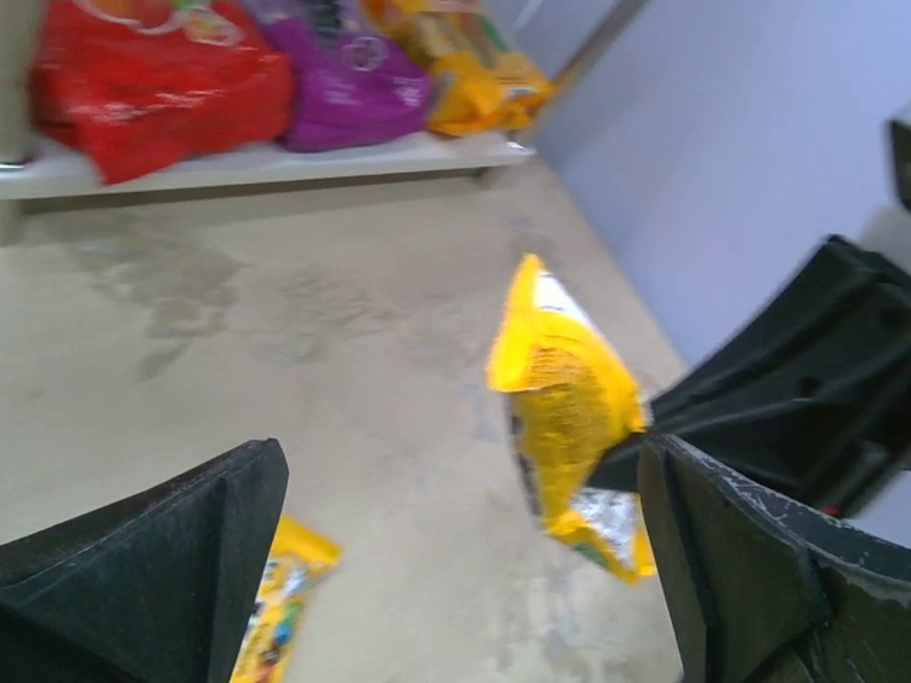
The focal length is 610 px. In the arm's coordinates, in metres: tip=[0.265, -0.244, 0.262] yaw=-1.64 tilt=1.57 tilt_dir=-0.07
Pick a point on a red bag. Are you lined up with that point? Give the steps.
Red bag: at (160, 84)
Where the gripper would land if lowered straight down: (187, 673)
Offset right in the image ≈ -0.127 m
Offset up in the image ≈ 0.233 m
Image right, in the arm's axes = (cos(yaw), sin(yaw)) = (cos(-1.64), sin(-1.64)) = (-0.069, -0.998)
Image up, in the arm's axes = (-sin(yaw), cos(yaw)) = (0.998, -0.069)
Move = offset right × image right + offset up × image up = -0.127 × (-0.069, -0.998) + 0.233 × (0.998, -0.069) = (0.241, 0.111) m
New position = tip + move = (0.265, -0.244) + (0.241, 0.111) = (0.506, -0.133) m
Length of the move = √(0.241² + 0.111²) = 0.265 m
Lined up (within 0.02 m)? 0.265 ≥ 0.02, so no
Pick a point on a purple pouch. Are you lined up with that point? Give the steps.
Purple pouch: at (362, 84)
Where the gripper would land if lowered straight down: (187, 673)
Offset right in the image ≈ -0.030 m, ignoring height (the point only appears right of the landing spot because of the viewpoint)
Offset up in the image ≈ 0.361 m
Image right, in the arm's axes = (cos(yaw), sin(yaw)) = (cos(-1.64), sin(-1.64)) = (-0.069, -0.998)
Image up, in the arm's axes = (-sin(yaw), cos(yaw)) = (0.998, -0.069)
Move = offset right × image right + offset up × image up = -0.030 × (-0.069, -0.998) + 0.361 × (0.998, -0.069) = (0.362, 0.005) m
New position = tip + move = (0.265, -0.244) + (0.362, 0.005) = (0.627, -0.239) m
Length of the move = √(0.362² + 0.005²) = 0.362 m
Lined up (within 0.02 m)? 0.362 ≥ 0.02, so no
